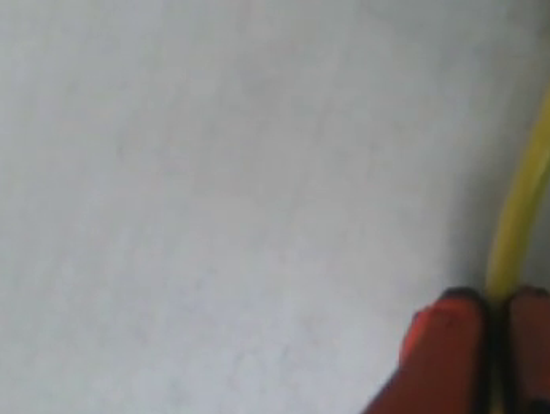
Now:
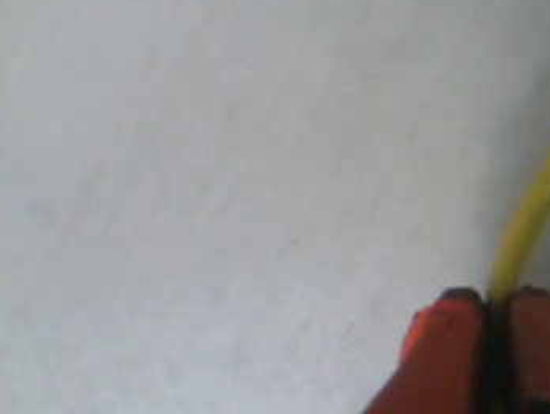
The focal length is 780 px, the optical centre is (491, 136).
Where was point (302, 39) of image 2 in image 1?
[184, 54]
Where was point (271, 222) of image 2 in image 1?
[185, 252]
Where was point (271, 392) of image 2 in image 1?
out of view
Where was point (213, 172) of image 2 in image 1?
[116, 210]
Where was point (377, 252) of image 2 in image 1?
[302, 266]
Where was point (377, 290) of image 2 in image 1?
[309, 306]
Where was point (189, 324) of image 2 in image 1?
[119, 371]
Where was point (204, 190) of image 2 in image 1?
[109, 229]
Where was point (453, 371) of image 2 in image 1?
on the gripper
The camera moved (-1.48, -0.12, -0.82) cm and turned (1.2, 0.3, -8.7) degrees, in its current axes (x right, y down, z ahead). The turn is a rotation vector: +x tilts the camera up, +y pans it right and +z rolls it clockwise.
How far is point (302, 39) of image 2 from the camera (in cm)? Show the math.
Same point in image 1: (184, 54)
Lens distortion: small
Without the rotation = (184, 54) rotated by (-1.2, -0.3, 8.7) degrees = (195, 25)
Shift in x = 195 − 302 = -107 px
Pixels from centre = 195 − 491 = -296 px
Depth = (focal length × move right − pixels from centre × move ahead) ÷ shift = (780 × (-1.48) − (-296) × (-0.82)) ÷ (-107) = (-1154.4 − 242.72) ÷ (-107) = -1397.12 ÷ (-107) = 13.1 cm
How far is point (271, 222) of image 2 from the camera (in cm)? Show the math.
Same point in image 1: (185, 252)
Lens distortion: small
Without the rotation = (185, 252) rotated by (-1.2, -0.3, 8.7) degrees = (164, 221)
Shift in x = 164 − 271 = -107 px
Pixels from centre = 164 − 491 = -327 px
Depth = (focal length × move right − pixels from centre × move ahead) ÷ shift = (780 × (-1.48) − (-327) × (-0.82)) ÷ (-107) = (-1154.4 − 268.14) ÷ (-107) = -1422.54 ÷ (-107) = 13.3 cm
